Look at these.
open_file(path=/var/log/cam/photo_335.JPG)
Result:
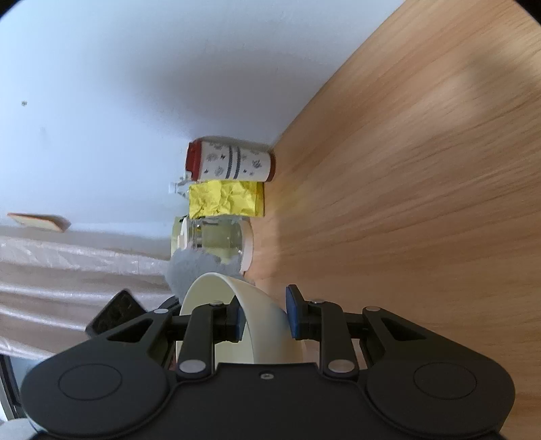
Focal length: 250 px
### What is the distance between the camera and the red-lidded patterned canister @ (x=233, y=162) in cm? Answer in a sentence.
The distance between the camera and the red-lidded patterned canister @ (x=233, y=162) comes out to 49.5 cm.

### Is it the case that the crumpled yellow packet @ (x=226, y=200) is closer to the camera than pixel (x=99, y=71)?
No

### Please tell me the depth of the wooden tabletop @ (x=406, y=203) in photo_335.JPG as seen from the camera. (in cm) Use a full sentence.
The z-distance from the camera to the wooden tabletop @ (x=406, y=203) in photo_335.JPG is 21.9 cm.

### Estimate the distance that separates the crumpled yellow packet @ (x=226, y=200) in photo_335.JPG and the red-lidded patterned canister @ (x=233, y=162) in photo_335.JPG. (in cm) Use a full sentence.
The distance from the crumpled yellow packet @ (x=226, y=200) in photo_335.JPG to the red-lidded patterned canister @ (x=233, y=162) in photo_335.JPG is 11.8 cm.

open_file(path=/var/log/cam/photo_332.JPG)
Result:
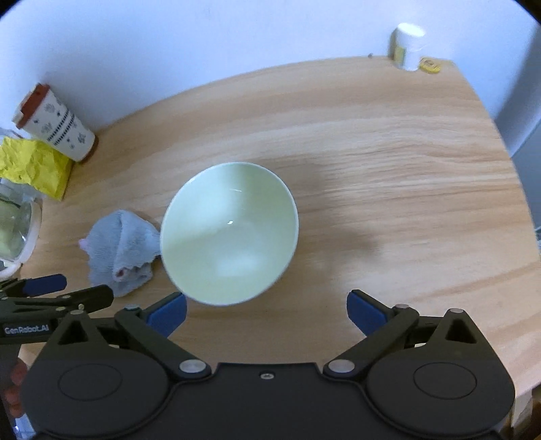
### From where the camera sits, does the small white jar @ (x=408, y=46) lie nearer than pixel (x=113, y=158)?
Yes

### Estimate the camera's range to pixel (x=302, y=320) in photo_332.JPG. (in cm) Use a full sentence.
The camera is separated from pixel (x=302, y=320) in photo_332.JPG by 22.6 cm.

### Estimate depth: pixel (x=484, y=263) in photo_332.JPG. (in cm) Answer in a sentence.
The distance between the camera and pixel (x=484, y=263) in photo_332.JPG comes out to 19.2 cm.

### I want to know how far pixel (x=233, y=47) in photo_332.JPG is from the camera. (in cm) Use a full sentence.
The range from the camera to pixel (x=233, y=47) in photo_332.JPG is 28.9 cm.

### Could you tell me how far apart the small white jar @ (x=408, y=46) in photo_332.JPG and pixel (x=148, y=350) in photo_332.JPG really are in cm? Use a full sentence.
Measured point to point, the small white jar @ (x=408, y=46) in photo_332.JPG and pixel (x=148, y=350) in photo_332.JPG are 40.1 cm apart.

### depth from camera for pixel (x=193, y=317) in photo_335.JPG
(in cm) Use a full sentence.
Looking through the camera, pixel (x=193, y=317) in photo_335.JPG is about 8.6 cm away.

